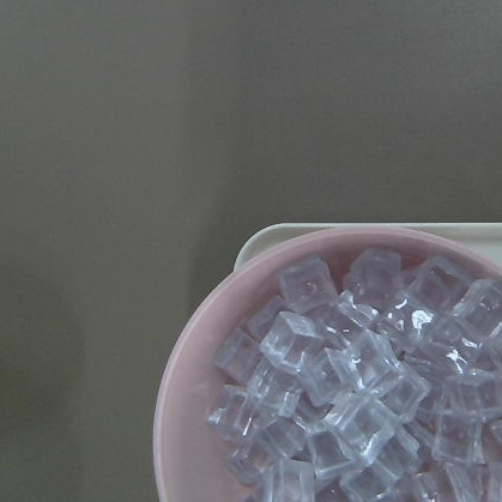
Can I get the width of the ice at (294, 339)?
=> 2.5 centimetres.
